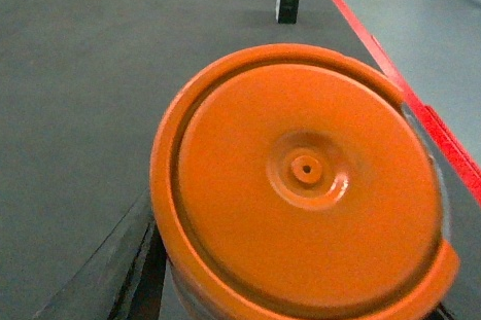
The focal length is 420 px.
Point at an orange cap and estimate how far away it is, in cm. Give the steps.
Pixel: (295, 179)
Endpoints: (160, 232), (431, 164)
Size in the image = √((431 − 160)² + (232 − 164)²) = 279 px
Actual size ≈ 4.4 cm
Depth = focal length × actual size ÷ size in the image = 420 × 4.4 ÷ 279 = 6.6 cm
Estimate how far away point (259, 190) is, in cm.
6.5
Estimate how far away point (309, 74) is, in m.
0.067
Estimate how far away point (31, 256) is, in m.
0.387
